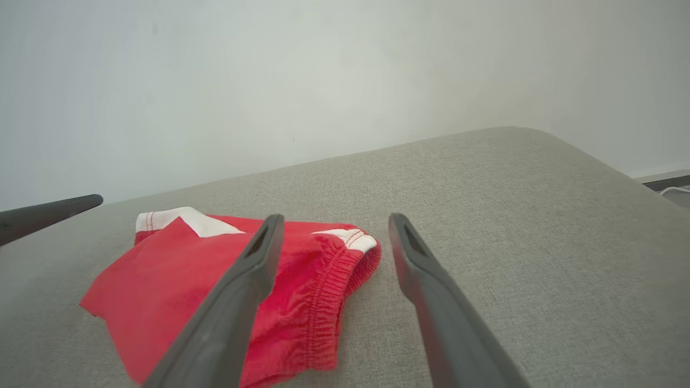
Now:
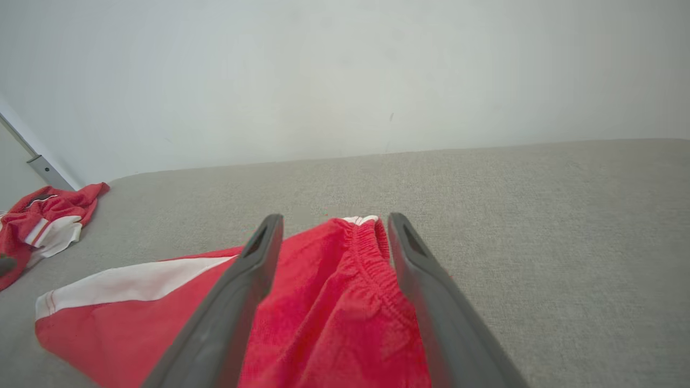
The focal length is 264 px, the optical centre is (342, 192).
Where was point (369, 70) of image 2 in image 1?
[264, 99]
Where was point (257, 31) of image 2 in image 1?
[156, 72]
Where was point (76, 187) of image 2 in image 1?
out of view
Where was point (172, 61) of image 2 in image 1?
[71, 104]
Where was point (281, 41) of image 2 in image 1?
[179, 79]
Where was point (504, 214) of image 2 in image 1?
[358, 194]
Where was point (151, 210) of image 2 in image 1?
[51, 247]
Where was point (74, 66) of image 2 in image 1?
out of view
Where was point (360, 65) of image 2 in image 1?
[255, 95]
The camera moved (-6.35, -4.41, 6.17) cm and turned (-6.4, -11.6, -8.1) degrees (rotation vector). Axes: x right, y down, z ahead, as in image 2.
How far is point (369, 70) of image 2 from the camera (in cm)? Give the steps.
Same point in image 1: (264, 99)
Lens distortion: small
Without the rotation = (264, 99) rotated by (6.4, 11.6, 8.1) degrees = (333, 62)
Parallax in x = 333 - 369 = -36 px
Pixels from centre = 333 - 342 = -9 px
Depth = (focal length * move right - pixels from centre * move ahead) / parallax = (264 * (-6.35) - (-9) * 6.17) / (-36) = (-1676.4 - (-55.53)) / (-36) = -1620.87 / (-36) = 45.0 cm
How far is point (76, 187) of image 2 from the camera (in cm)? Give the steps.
Same point in image 1: out of view, so can't triangulate
Estimated depth ~ 83.6 cm
